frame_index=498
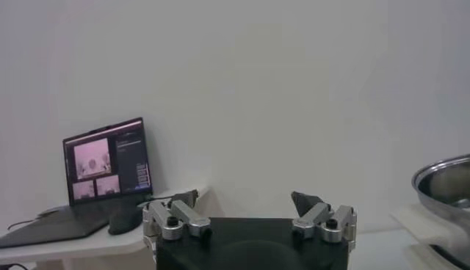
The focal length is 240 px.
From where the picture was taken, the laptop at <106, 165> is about 82.4 cm away.
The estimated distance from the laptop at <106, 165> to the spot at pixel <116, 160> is 4.5 cm.
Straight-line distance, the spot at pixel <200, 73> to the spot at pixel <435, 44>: 60.8 cm.
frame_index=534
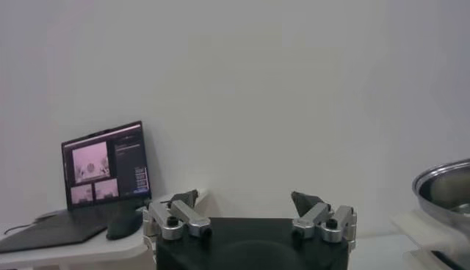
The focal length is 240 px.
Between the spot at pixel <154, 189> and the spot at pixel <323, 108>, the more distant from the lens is the spot at pixel <154, 189>.
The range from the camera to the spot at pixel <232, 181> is 73.3 cm.
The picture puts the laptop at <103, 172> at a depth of 82.2 cm.
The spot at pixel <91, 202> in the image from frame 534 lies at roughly 83.4 cm from the camera.
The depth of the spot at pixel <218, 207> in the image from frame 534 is 75.0 cm.
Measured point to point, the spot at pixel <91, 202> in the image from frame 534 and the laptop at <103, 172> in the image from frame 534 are 11.6 cm apart.
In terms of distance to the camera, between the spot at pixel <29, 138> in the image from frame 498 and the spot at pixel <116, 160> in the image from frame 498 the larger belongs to the spot at pixel <29, 138> in the image from frame 498.
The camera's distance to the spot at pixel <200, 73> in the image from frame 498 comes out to 74.1 cm.
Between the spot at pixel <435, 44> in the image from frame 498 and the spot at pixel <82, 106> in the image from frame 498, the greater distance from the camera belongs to the spot at pixel <82, 106> in the image from frame 498.
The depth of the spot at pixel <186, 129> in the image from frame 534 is 76.3 cm.
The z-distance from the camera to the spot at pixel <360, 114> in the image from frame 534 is 62.2 cm.
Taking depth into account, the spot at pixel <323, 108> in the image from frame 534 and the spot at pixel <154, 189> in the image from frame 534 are 59.1 cm apart.
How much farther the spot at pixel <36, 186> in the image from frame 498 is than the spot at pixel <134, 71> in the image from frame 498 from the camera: 16.7 cm.
